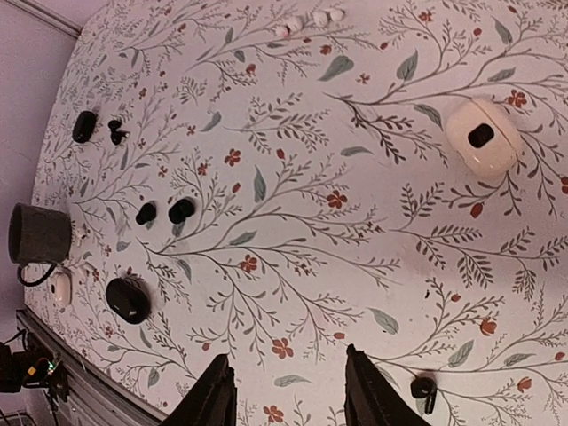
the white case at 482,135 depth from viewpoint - 16.0 cm
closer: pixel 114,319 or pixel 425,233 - pixel 425,233
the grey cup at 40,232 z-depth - 33.4 cm
